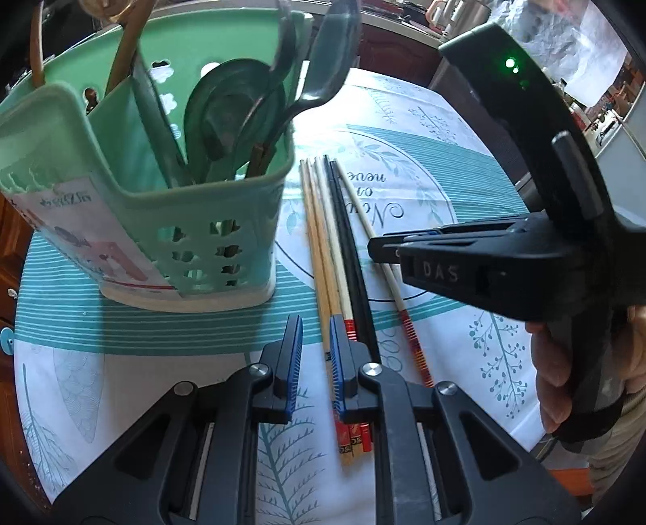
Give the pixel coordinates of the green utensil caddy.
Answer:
(226, 225)

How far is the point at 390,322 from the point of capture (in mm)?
187

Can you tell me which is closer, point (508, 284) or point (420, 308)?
point (508, 284)

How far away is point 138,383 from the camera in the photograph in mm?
124

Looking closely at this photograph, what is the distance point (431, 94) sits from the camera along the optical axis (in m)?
0.480

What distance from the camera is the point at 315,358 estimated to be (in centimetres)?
16.3

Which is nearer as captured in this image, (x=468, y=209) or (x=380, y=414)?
(x=380, y=414)

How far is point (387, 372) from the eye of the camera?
78mm

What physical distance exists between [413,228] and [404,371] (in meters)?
0.140

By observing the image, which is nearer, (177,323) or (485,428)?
(485,428)

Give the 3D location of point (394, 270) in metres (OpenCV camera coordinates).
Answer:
(0.067, 0.015, 0.207)

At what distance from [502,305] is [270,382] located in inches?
3.70

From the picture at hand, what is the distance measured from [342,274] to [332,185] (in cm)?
9.3

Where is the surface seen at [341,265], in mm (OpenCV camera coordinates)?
(20, 9, 193)

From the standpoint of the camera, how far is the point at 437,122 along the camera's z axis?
393 mm

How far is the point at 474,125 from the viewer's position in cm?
76.7

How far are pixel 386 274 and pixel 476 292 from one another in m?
0.113

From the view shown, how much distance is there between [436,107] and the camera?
43.7 centimetres
